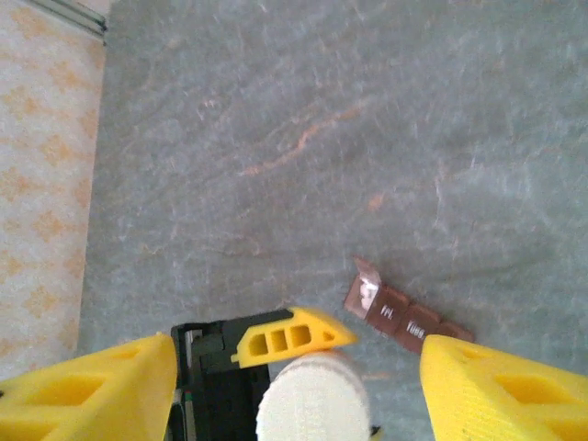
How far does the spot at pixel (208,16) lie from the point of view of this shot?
51.0 centimeters
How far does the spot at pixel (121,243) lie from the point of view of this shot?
59.0 centimeters
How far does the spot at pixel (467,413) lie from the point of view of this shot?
7.0 centimeters
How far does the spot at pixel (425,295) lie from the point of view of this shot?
32.8 centimeters
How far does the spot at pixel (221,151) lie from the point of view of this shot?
47.8 centimeters
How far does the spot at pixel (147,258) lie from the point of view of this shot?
55.1 centimeters
